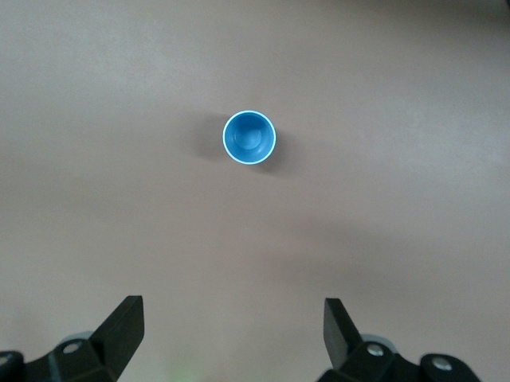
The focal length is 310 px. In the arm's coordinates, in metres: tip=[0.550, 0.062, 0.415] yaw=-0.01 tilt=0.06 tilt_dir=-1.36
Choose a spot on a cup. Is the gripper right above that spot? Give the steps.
Cup: pixel (249, 131)
Where the gripper would land: (245, 185)
Gap right in the picture ≈ 0.008 m
Gap up in the picture ≈ 0.098 m
Picture right, in the arm's axes = (cos(yaw), sin(yaw)) = (cos(-0.01), sin(-0.01)) = (1.000, -0.010)
Picture up, in the arm's axes = (-sin(yaw), cos(yaw)) = (0.010, 1.000)
Move = gap right · picture right + gap up · picture up = 0.008 · (1.000, -0.010) + 0.098 · (0.010, 1.000) = (0.009, 0.098) m
Goal = tip + move = (0.550, 0.062) + (0.009, 0.098) = (0.559, 0.160) m
Length of the move = √(0.009² + 0.098²) = 0.098 m
Lined up (within 0.02 m)? 0.098 ≥ 0.02, so no
